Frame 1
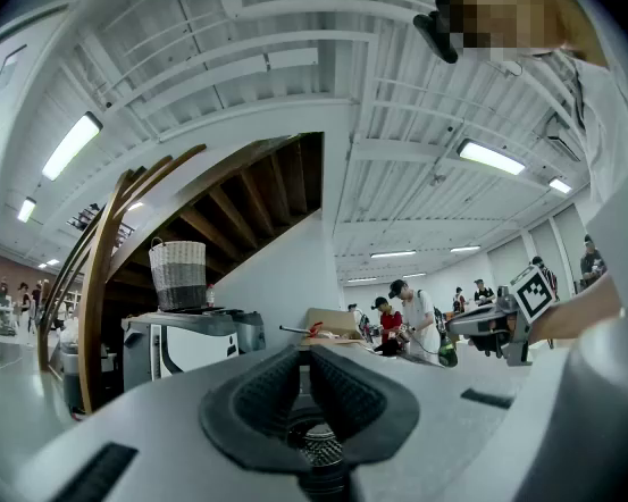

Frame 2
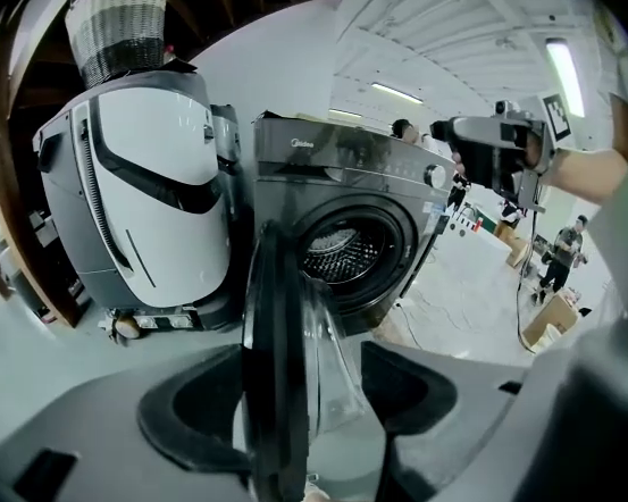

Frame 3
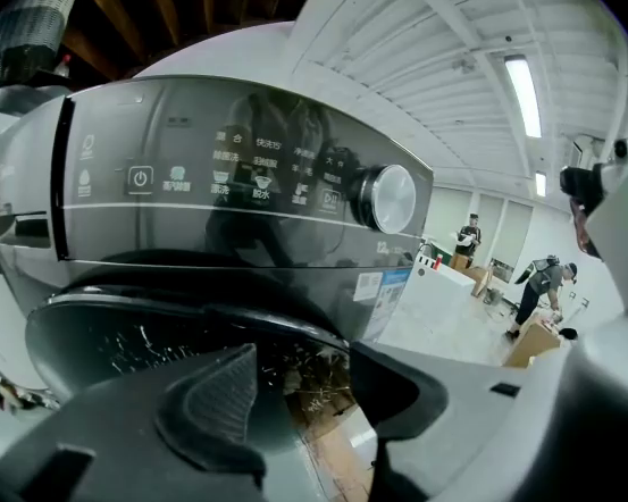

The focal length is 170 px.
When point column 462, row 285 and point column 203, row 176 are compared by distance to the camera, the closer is point column 203, row 176.
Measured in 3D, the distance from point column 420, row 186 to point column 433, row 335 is 2.1 m.
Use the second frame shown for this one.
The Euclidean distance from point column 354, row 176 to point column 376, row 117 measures 6.2 m.
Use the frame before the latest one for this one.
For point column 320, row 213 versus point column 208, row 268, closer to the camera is point column 320, row 213.
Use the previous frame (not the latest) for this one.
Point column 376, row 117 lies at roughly 4.6 m from the camera.
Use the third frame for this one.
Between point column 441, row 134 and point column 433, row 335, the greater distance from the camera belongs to point column 441, row 134.
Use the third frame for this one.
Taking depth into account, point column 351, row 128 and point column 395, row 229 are 0.1 m apart.
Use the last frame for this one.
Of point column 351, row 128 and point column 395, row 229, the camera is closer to point column 351, row 128.
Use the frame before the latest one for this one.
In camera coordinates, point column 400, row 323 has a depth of 1.3 m.
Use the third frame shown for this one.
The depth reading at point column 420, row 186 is 0.2 m.
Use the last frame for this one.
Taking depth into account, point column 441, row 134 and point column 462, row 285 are 3.1 m apart.
